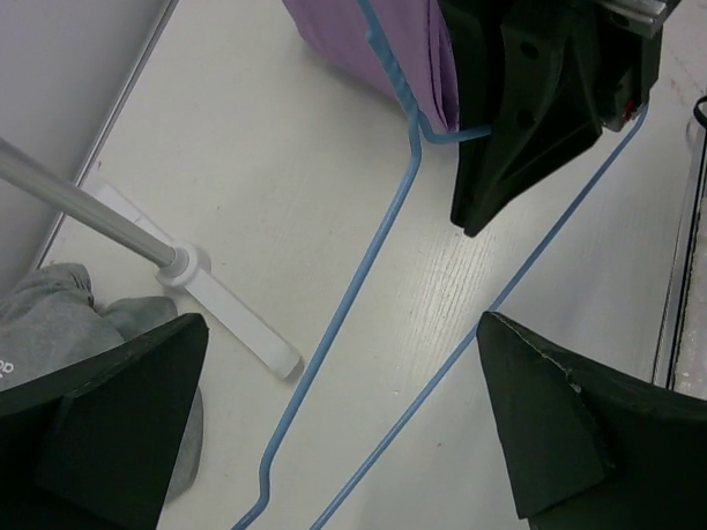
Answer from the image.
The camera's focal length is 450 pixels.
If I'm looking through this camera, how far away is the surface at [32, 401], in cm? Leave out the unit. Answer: 7.8
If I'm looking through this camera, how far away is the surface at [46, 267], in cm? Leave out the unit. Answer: 54.0
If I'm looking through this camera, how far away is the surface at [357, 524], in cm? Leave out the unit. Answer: 40.1
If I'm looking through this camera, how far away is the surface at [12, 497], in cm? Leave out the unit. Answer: 6.8
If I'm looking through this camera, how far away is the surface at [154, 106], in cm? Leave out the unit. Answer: 61.8
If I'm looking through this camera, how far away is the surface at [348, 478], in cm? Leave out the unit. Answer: 41.5
